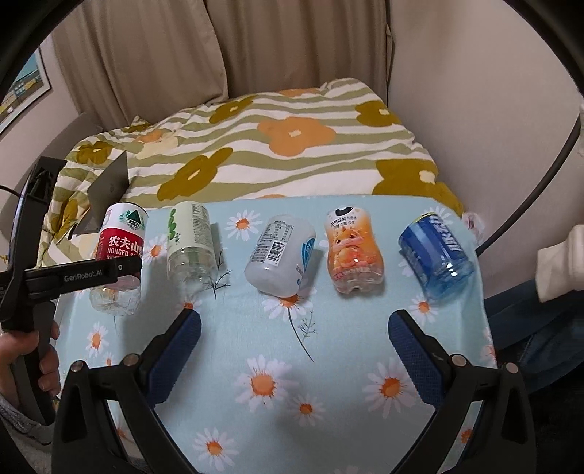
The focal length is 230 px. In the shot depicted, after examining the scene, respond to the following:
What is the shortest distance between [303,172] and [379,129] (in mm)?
418

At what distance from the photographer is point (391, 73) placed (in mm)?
929

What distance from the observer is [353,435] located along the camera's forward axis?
0.536 ft

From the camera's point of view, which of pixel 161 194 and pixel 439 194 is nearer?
pixel 439 194

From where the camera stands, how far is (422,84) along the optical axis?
695mm

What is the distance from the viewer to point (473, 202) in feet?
1.93

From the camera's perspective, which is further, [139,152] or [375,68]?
[375,68]

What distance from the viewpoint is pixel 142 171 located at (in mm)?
810

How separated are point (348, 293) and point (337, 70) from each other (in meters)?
1.49

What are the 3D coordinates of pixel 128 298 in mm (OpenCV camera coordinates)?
(-169, 51, 181)

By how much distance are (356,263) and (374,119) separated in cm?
83.6

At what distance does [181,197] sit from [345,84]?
1.05 m

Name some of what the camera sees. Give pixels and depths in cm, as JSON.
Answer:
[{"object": "blue cup", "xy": [435, 251], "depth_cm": 20.6}, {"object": "daisy tablecloth", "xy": [328, 364], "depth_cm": 21.1}, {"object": "white cup", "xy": [281, 256], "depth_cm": 22.0}, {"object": "orange cartoon cup", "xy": [352, 251], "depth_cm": 21.5}, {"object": "green-dot cup", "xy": [190, 233], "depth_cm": 24.9}, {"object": "flowered bed", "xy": [292, 138], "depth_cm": 76.4}]

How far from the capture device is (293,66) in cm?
104.8

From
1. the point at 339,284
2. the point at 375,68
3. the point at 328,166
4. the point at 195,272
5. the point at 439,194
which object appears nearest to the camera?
the point at 339,284

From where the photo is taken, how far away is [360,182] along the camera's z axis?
477 millimetres

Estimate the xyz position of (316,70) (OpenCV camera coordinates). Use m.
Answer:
(0.152, -1.148, 1.099)

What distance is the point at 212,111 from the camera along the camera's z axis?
103.6 cm
